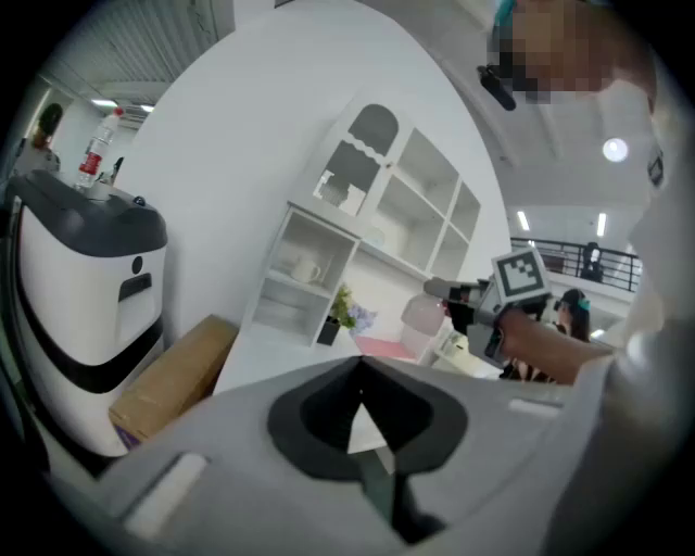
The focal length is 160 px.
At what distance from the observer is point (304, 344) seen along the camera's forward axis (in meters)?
0.725

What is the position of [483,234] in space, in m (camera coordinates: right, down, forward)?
(1.316, -0.427, 1.345)

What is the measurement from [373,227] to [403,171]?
0.506 metres

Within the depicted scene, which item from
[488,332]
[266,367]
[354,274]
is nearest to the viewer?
[488,332]

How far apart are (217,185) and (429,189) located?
1.253 m

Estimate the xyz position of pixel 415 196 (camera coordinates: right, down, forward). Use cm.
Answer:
(30.9, -39.3, 71.9)

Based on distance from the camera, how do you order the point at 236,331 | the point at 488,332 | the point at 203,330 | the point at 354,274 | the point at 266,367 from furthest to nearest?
1. the point at 354,274
2. the point at 236,331
3. the point at 203,330
4. the point at 266,367
5. the point at 488,332

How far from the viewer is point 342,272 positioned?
25.72 inches

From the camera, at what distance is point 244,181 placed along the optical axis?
0.646m

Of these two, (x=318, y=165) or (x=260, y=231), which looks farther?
(x=260, y=231)

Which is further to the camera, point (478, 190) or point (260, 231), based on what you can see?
point (478, 190)

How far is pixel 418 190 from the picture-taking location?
3.205 ft

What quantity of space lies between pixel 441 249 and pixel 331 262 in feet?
2.741

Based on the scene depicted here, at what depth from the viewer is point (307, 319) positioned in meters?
0.830

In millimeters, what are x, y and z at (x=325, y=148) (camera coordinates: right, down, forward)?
(-97, -475, 509)

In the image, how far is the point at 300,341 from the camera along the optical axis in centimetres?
73.4

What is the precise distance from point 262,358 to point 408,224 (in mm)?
1069

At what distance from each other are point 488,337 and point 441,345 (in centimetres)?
154.1

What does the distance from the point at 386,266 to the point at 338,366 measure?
945 mm

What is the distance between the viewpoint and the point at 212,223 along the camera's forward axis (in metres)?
0.632

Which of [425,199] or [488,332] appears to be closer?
[488,332]

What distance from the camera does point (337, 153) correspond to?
529mm

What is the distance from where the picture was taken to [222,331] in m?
0.636
